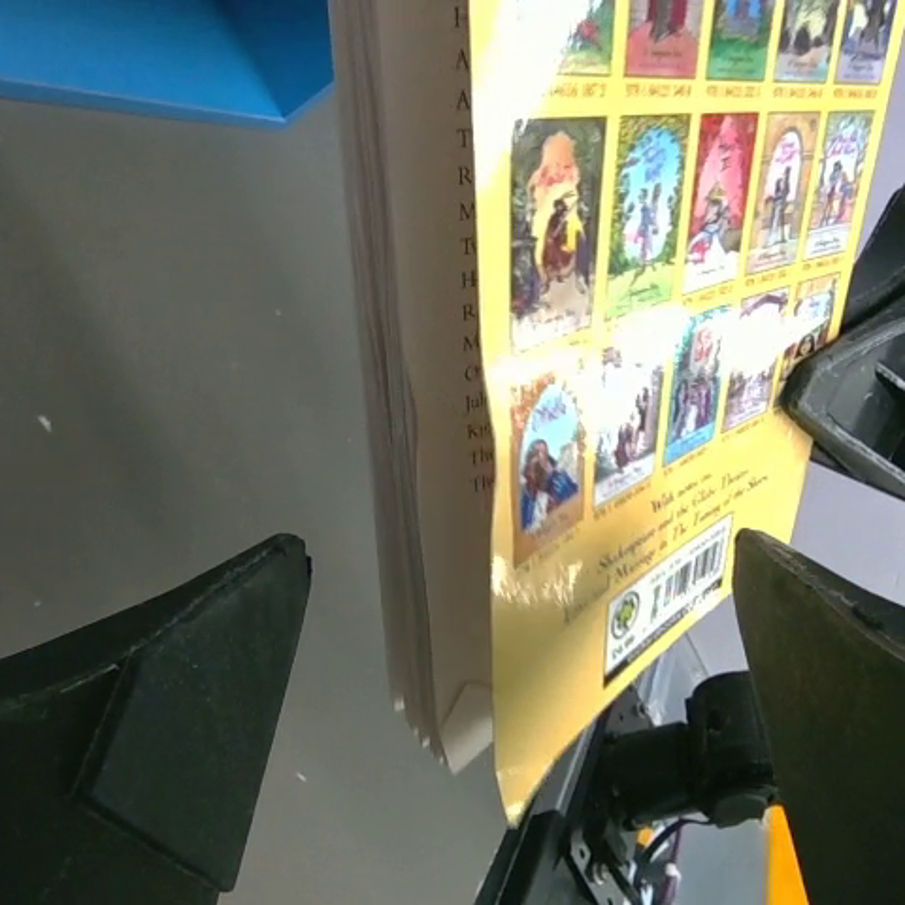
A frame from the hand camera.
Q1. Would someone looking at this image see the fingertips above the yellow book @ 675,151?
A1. No.

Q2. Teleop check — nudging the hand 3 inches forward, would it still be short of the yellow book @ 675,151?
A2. No.

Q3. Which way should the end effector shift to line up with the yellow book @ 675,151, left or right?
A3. right

